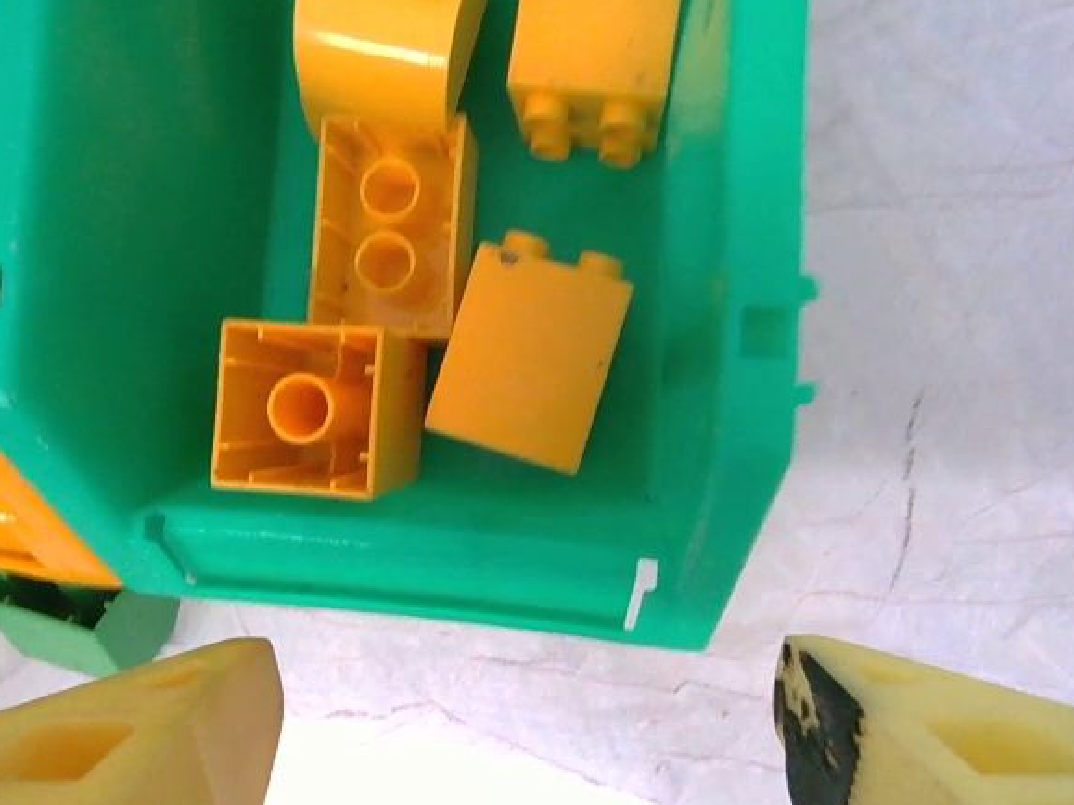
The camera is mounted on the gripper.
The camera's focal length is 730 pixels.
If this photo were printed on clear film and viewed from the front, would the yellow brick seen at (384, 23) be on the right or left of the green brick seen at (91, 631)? Right.
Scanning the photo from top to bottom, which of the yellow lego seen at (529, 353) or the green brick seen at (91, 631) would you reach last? The green brick.
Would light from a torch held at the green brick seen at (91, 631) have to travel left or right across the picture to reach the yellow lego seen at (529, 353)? Right.
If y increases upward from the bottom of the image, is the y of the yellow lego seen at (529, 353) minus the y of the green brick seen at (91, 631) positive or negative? Positive.
